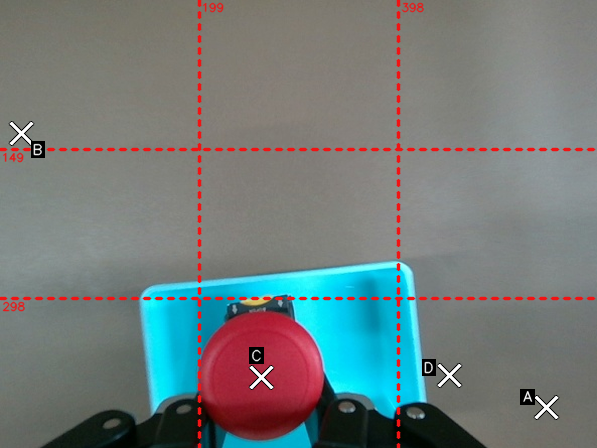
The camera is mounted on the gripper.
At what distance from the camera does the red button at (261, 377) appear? approximately 0.117 meters
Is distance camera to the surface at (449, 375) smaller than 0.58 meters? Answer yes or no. yes
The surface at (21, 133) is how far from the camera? approximately 0.281 meters
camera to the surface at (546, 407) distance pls approximately 0.267 meters
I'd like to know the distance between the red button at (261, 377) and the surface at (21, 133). approximately 0.276 meters
